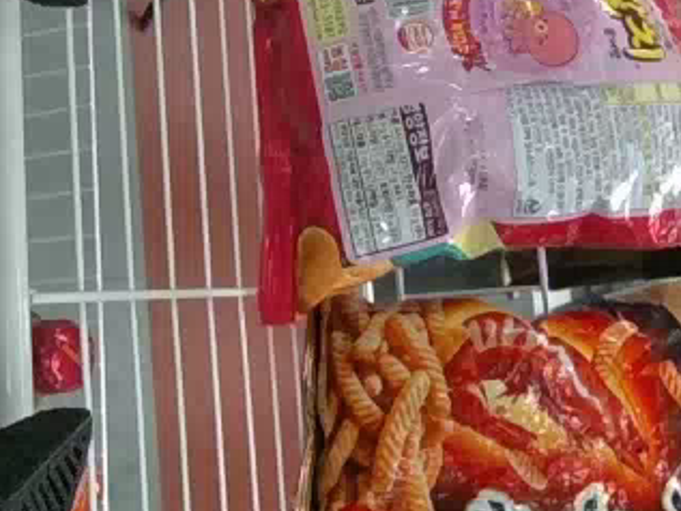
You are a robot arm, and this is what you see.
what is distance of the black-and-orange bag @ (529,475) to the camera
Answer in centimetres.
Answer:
It's 34.8 centimetres away.
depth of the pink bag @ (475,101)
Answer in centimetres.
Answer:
Somewhere near 33.8 centimetres.
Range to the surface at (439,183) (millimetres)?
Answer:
It's 334 millimetres away.
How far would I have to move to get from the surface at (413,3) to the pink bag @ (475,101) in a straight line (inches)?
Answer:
I get 2.0 inches.
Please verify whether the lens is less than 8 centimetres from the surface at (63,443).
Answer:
no
